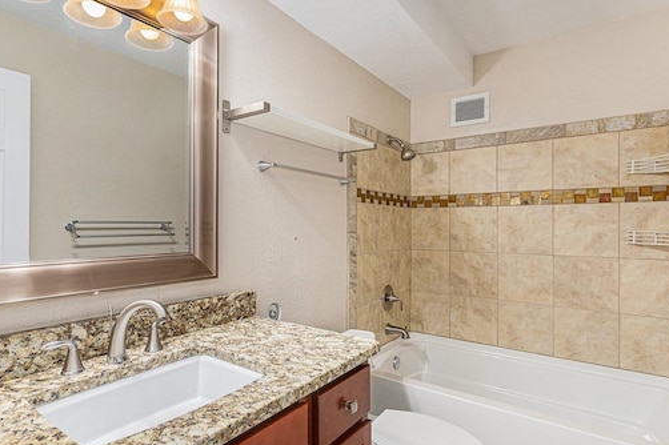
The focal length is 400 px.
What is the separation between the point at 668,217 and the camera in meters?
2.20

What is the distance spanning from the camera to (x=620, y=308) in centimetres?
232

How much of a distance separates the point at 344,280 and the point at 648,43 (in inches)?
81.9

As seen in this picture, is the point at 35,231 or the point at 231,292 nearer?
the point at 35,231

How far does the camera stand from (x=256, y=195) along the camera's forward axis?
1.67 m

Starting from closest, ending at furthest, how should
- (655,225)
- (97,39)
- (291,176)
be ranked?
(97,39), (291,176), (655,225)

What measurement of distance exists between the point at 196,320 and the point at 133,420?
0.39 meters

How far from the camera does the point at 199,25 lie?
134cm

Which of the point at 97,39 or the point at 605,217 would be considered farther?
the point at 605,217

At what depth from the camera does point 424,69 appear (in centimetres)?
247

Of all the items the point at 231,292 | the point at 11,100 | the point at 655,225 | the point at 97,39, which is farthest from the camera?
the point at 655,225

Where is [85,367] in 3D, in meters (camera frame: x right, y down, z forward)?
(-0.64, 0.37, 0.99)

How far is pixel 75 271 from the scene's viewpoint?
108 cm

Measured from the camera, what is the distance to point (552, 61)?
2532 mm

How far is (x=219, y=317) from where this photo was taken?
1.43 meters

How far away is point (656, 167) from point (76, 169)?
2.59 m

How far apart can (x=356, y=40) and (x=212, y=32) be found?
33.9 inches

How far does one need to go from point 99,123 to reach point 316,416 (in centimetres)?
104

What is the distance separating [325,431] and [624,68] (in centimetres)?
251

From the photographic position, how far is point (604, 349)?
7.73 feet

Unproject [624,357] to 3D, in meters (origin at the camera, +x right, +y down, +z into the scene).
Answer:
(1.61, 0.75, 2.30)

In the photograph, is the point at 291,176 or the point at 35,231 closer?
the point at 35,231

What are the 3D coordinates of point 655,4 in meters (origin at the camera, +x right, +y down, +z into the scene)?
(1.66, -1.13, 2.21)
